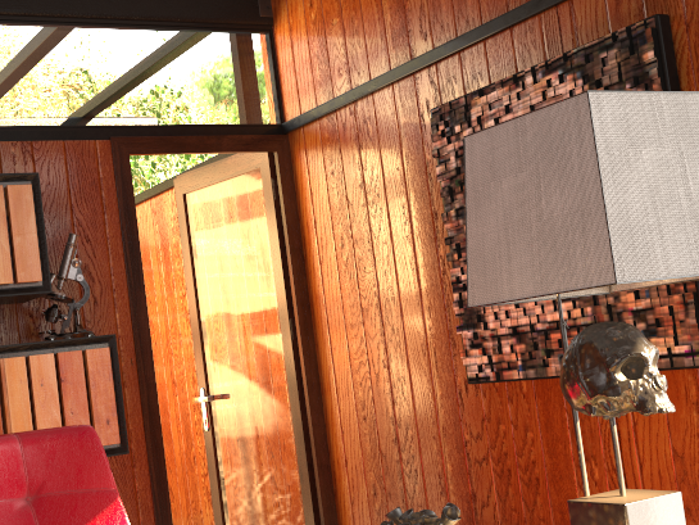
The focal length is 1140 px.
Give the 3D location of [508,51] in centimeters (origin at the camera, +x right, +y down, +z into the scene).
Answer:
(46, -62, 341)

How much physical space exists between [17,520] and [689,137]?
175cm

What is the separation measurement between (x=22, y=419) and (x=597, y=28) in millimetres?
2013

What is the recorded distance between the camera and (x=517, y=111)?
3304 mm

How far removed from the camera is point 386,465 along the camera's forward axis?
4052mm

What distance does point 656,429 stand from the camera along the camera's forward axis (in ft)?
9.98

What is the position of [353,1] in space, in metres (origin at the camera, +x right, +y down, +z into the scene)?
(0.01, -0.92, 4.05)

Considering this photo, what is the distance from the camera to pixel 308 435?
4.41 metres

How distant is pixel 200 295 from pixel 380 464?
1221 mm

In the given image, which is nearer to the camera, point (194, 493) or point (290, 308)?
point (290, 308)

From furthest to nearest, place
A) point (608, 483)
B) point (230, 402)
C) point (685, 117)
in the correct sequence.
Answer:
point (230, 402), point (608, 483), point (685, 117)

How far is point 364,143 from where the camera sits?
404 centimetres

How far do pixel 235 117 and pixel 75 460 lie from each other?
2.03 metres

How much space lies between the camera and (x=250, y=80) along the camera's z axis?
4.44 meters

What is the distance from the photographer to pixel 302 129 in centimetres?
438

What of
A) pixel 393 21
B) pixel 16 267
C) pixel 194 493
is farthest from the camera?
pixel 194 493

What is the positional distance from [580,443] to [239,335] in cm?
292

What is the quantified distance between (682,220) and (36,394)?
91.7 inches

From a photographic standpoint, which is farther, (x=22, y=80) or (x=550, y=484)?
(x=22, y=80)

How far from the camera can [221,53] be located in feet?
14.4

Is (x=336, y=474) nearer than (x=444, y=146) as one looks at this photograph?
No

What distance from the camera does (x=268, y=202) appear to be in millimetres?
4490

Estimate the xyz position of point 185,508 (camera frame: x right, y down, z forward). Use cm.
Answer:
(-80, 120, 548)
